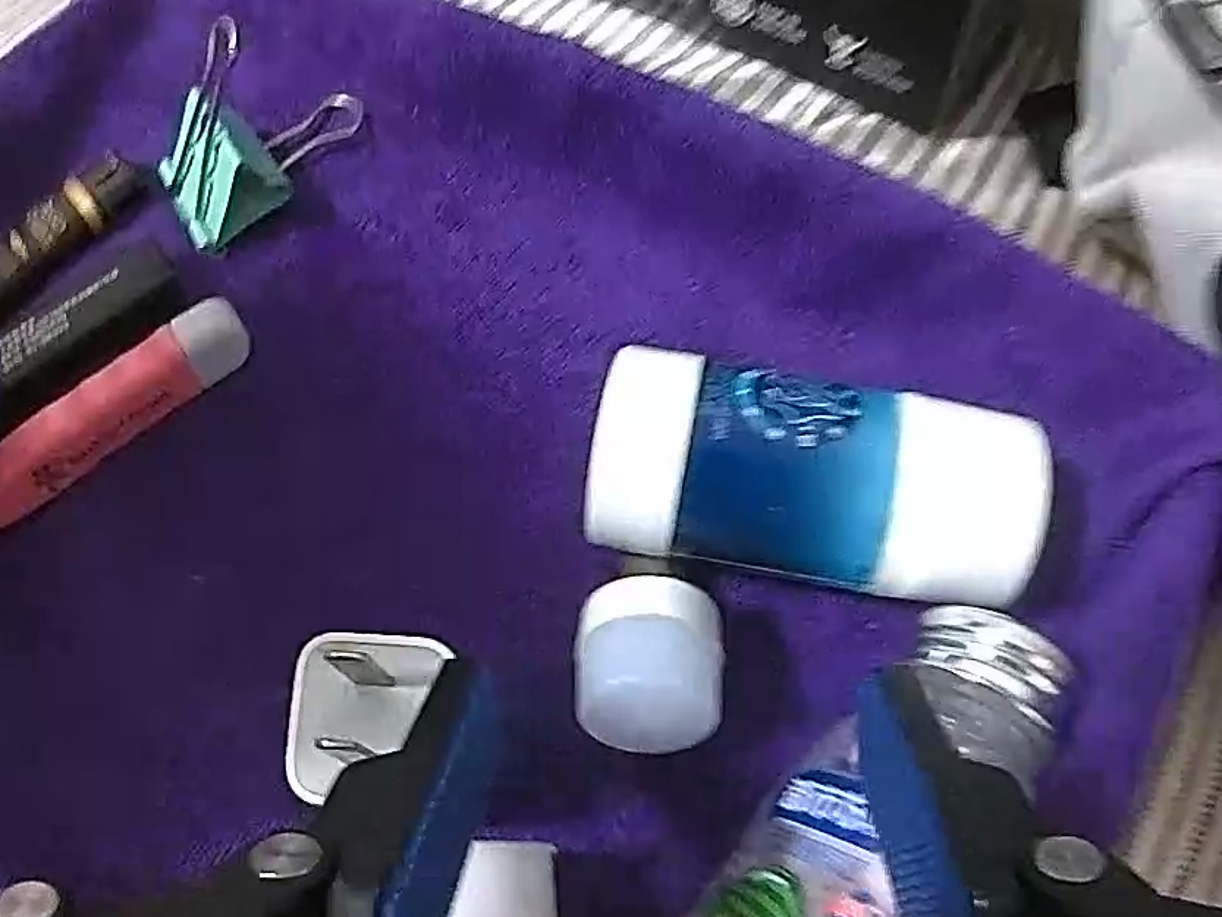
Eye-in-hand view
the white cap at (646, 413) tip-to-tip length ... 3 cm
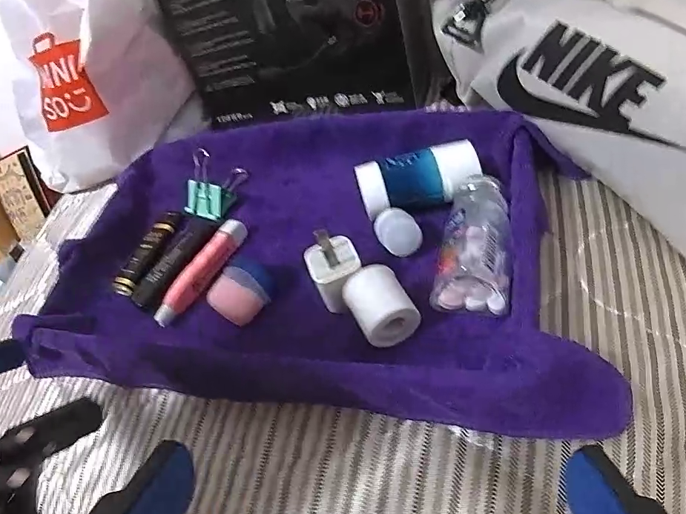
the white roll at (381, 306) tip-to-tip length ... 4 cm
